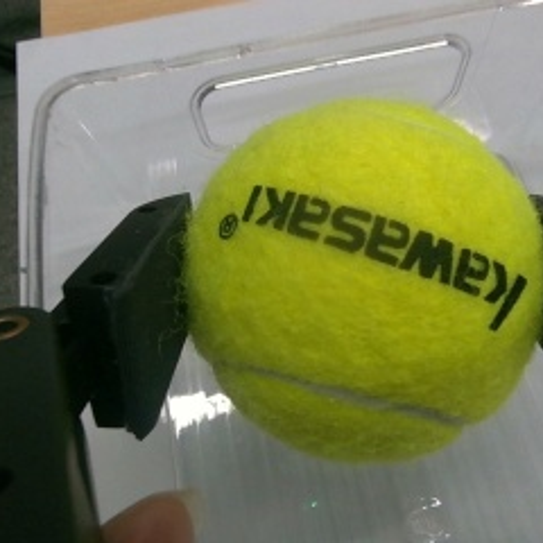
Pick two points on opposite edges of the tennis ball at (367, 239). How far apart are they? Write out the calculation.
True size: about 6.5 cm
Edges: (367, 100), (367, 460)
Size in pixels = 460 - 100 = 360 px
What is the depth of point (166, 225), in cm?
9.2
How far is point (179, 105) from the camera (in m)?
0.145
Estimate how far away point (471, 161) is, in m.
0.084
